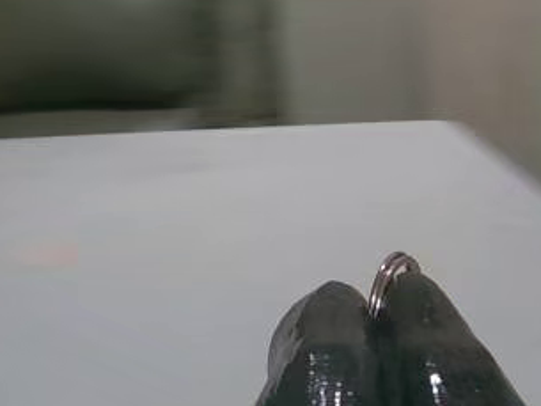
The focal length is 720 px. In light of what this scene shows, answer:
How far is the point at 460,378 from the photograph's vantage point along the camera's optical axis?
0.068 metres

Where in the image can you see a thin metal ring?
(392, 270)

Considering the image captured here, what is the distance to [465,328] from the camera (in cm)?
8.0

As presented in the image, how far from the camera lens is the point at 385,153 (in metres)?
0.776

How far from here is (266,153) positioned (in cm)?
81.4

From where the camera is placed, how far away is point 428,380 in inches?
2.67

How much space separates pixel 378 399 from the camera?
0.070 metres

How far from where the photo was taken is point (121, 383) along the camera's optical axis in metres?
0.289

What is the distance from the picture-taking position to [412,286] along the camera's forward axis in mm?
91

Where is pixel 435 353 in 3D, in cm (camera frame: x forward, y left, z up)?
(7.1, -1.7, -1.5)

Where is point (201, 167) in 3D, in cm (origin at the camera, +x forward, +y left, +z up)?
(79.6, 7.5, 3.8)
